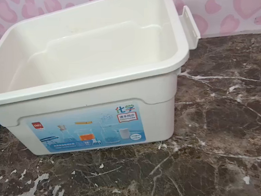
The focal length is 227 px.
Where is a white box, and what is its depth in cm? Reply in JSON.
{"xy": [75, 84], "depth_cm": 28.0}
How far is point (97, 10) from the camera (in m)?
0.444
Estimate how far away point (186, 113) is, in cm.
41.9
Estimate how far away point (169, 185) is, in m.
0.341
